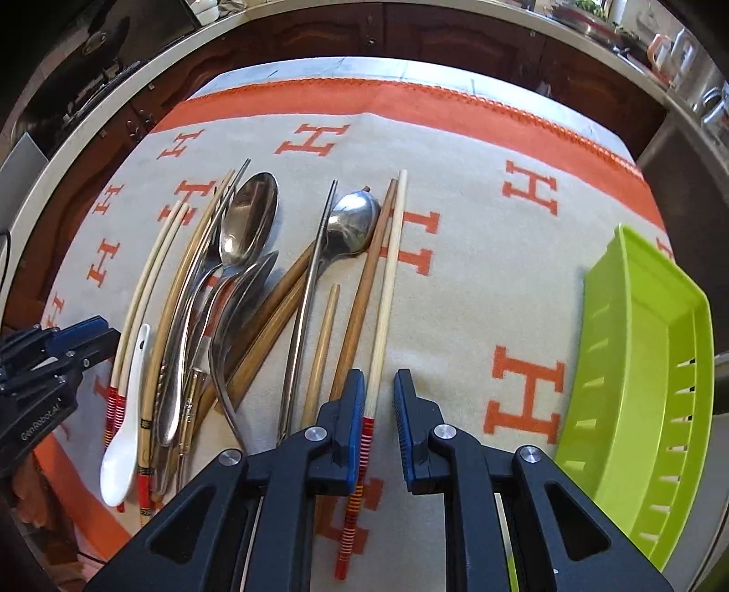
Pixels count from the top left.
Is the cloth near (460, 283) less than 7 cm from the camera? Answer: No.
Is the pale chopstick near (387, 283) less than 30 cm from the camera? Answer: Yes.
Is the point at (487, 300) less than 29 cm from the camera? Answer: Yes.
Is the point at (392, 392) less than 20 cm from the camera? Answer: Yes.
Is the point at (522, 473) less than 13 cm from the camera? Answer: Yes.
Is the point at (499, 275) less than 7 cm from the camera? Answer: No.
